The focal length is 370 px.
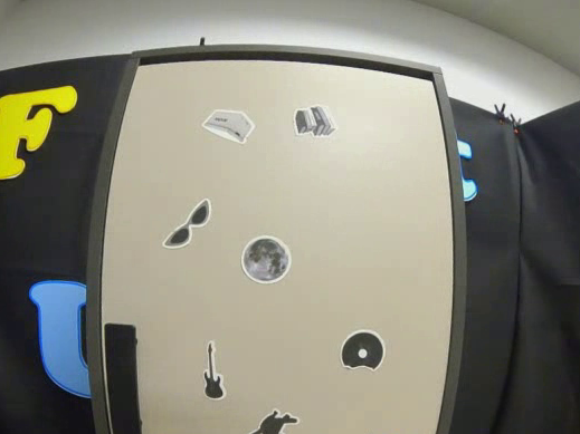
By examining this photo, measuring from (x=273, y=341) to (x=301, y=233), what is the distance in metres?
0.114

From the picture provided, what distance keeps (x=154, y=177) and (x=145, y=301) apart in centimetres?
13.4

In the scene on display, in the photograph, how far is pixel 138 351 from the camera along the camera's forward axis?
290 millimetres

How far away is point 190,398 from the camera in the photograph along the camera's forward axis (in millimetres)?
283

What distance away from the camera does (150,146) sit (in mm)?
343

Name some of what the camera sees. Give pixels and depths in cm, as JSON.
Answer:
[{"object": "disc sticker", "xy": [362, 350], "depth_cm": 30.8}, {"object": "round moon sticker", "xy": [266, 259], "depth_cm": 32.3}, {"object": "guitar sticker", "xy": [211, 375], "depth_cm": 29.1}]

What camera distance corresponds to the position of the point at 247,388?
291mm

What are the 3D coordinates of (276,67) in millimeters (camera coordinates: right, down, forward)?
(-14, -193, 376)

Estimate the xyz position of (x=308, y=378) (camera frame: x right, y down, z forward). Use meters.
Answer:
(0.018, 0.165, 0.298)

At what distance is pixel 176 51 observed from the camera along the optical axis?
376 millimetres

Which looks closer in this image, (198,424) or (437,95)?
(198,424)

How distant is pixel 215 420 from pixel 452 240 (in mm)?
305

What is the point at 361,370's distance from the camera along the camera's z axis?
303 millimetres

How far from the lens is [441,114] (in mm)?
380

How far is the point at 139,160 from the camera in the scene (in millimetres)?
339

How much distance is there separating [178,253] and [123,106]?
0.201 m
